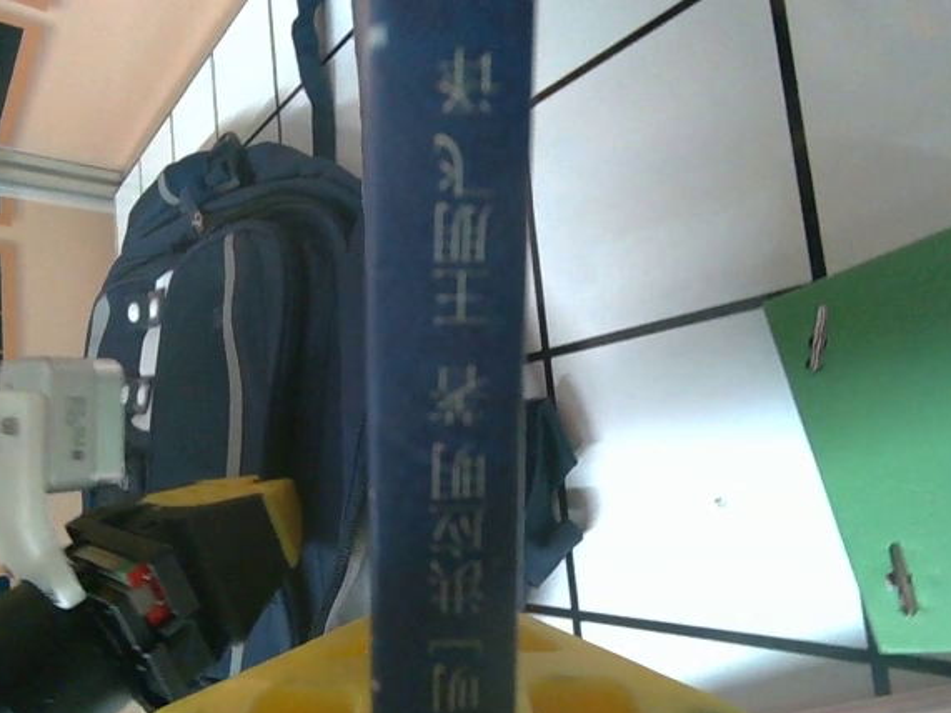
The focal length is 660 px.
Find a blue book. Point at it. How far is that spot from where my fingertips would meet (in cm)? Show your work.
Where the fingertips would meet: pixel (440, 649), depth ≈ 9.3 cm
Blue book: pixel (447, 82), depth ≈ 4.3 cm
Ahead = object depth − fingertip depth = 4.3 − 9.3 = -5.0 cm
Right of the fingertips ≈ -0.1 cm
Down from the fingertips ≈ -5.6 cm
Distance = √(ahead² + right² + down²) = √((-5.0)² + (-0.1)² + (-5.6)²) = 7.5 cm
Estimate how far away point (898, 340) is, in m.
0.152
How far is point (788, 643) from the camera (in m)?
0.187
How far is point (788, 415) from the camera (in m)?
0.187
